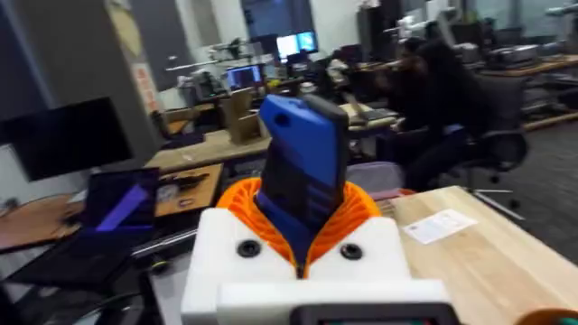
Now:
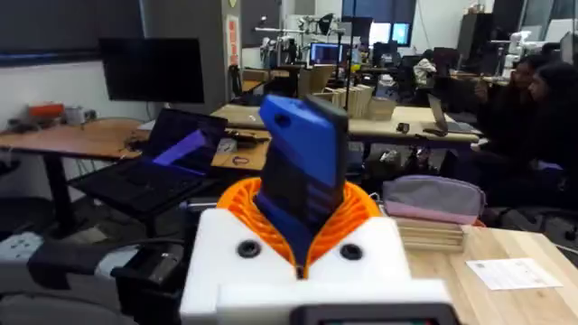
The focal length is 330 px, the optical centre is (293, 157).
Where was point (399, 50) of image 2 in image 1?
[310, 56]
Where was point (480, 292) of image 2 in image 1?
[417, 250]
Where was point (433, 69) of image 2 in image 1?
[345, 67]
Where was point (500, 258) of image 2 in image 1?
[427, 216]
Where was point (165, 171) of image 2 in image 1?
[111, 235]
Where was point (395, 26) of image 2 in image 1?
[300, 36]
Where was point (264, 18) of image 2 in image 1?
[173, 57]
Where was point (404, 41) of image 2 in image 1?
[312, 48]
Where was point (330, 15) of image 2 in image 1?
[238, 40]
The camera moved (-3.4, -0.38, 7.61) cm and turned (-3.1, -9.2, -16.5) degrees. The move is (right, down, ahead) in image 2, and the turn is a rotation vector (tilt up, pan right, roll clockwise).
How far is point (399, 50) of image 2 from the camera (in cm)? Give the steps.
In image 1: (310, 56)
Lens distortion: small
With the camera's turn undone = (310, 56) rotated by (3.1, 9.2, 16.5) degrees = (396, 50)
Disparity in x = 396 - 399 = -3 px, too small to triangulate
Depth by eye ≈ 605.2 cm
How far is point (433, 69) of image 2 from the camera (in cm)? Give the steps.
In image 1: (345, 67)
Lens distortion: small
With the camera's turn undone = (345, 67) rotated by (3.1, 9.2, 16.5) degrees = (430, 71)
Disparity in x = 430 - 433 = -3 px, too small to triangulate
Depth by eye ≈ 546.3 cm
